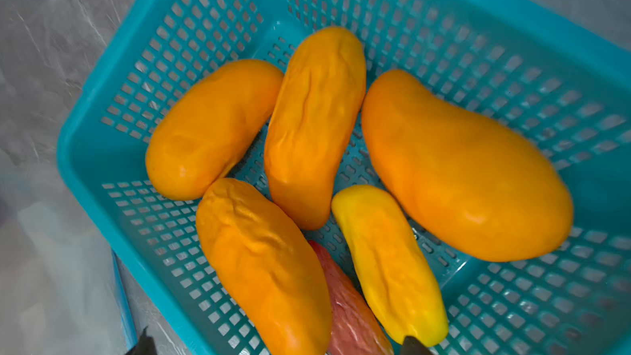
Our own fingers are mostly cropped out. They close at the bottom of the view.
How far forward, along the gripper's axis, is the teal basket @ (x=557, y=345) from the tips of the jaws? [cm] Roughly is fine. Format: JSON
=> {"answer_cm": 3}
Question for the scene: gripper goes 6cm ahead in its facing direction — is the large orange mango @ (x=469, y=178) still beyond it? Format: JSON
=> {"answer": true}
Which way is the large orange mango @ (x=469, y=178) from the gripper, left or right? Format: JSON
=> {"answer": "right"}
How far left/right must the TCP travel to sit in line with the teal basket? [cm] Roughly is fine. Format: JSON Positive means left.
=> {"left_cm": -14}
